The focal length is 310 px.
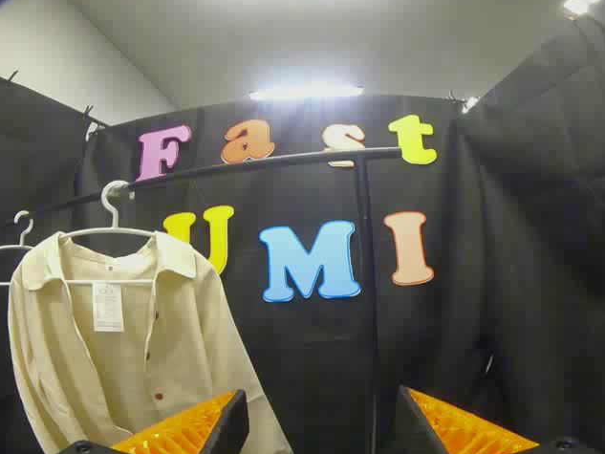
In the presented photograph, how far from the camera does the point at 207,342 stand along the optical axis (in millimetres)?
500

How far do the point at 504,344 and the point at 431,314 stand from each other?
33.2 centimetres

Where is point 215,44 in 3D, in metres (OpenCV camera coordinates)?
(-0.753, -1.788, 2.107)

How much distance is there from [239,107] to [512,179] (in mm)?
1214

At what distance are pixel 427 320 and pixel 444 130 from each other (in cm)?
97.1

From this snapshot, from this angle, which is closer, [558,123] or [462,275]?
[558,123]

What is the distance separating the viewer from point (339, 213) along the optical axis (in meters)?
1.19

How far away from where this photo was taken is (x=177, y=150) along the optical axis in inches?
50.83

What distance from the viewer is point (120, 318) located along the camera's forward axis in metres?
0.43

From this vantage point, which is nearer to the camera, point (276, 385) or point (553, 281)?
point (553, 281)

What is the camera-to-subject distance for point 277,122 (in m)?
1.31

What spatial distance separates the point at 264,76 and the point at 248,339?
8.677 ft

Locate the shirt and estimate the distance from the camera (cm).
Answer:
(118,353), 41.6 cm

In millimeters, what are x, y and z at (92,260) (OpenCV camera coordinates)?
(-363, 51, 435)

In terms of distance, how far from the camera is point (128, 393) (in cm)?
40.3

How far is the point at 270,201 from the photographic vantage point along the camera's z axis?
1.21 metres

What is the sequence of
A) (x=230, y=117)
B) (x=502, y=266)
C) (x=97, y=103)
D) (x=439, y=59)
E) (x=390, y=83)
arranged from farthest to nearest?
(x=390, y=83)
(x=439, y=59)
(x=97, y=103)
(x=230, y=117)
(x=502, y=266)

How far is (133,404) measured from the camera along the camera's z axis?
398 mm
